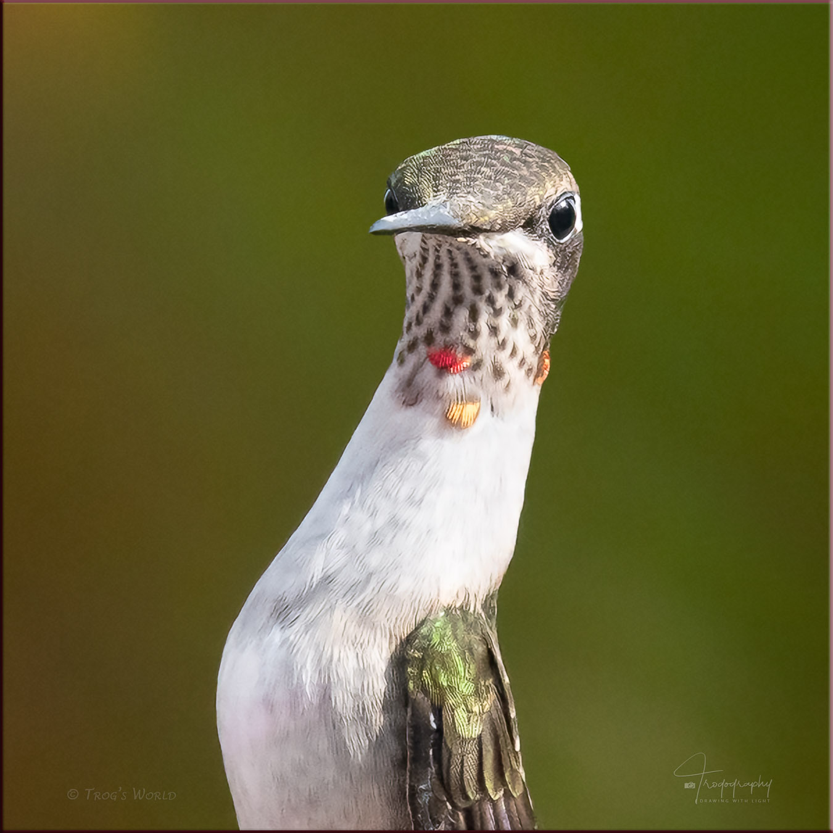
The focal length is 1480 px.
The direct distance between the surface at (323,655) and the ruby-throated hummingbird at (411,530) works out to 1.0 cm.
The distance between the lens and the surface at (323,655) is 9.3 cm.
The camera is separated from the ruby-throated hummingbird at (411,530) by 9.4 cm.
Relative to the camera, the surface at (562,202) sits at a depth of 9.6 cm.
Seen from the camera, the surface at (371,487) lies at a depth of 9.5 cm.
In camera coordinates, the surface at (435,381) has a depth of 9.5 cm.
